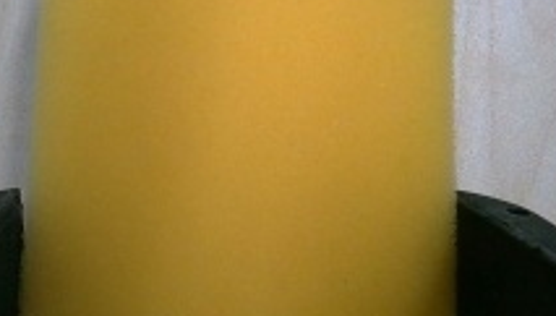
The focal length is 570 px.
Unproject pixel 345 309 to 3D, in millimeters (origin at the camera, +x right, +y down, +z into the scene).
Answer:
(9, 20, 78)

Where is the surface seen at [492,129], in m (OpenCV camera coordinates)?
(0.046, -0.006, 0.135)

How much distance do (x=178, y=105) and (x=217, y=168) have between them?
10 millimetres

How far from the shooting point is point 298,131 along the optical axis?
79 millimetres

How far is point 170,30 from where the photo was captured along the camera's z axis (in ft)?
0.256

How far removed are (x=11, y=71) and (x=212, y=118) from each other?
70mm

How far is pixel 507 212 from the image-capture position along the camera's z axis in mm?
92

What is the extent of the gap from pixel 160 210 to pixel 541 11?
10.7cm

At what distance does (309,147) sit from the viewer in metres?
0.079

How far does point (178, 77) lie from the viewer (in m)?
0.077

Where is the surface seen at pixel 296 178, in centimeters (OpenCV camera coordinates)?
(0.2, 0.3, 7.8)

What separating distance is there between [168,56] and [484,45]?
0.281 ft

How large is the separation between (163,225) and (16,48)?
0.074 meters

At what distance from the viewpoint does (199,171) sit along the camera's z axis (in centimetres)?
7.6

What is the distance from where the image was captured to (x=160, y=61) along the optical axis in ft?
0.254

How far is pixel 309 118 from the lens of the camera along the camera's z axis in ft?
0.262

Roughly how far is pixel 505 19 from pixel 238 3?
82 mm

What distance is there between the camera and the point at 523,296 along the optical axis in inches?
3.24
